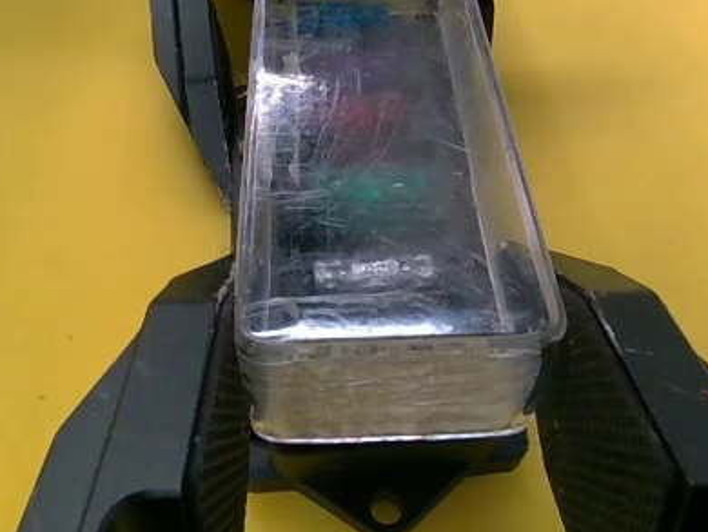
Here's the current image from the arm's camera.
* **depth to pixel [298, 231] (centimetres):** 8.9
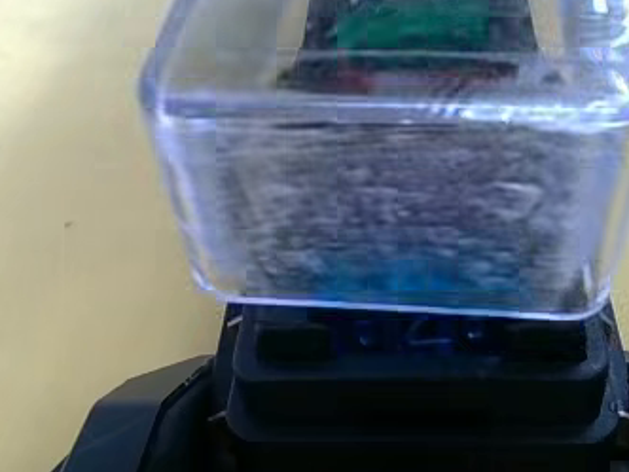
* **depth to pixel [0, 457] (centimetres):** 10.2
